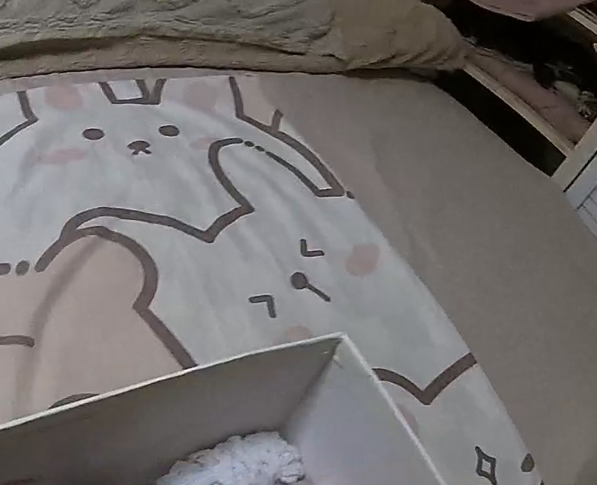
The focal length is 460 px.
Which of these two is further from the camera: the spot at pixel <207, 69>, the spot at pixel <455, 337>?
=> the spot at pixel <207, 69>
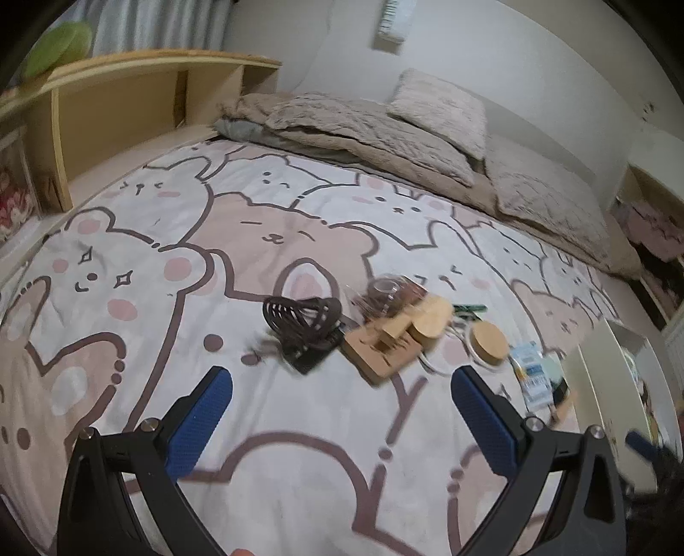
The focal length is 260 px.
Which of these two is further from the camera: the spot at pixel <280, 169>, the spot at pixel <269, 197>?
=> the spot at pixel <280, 169>
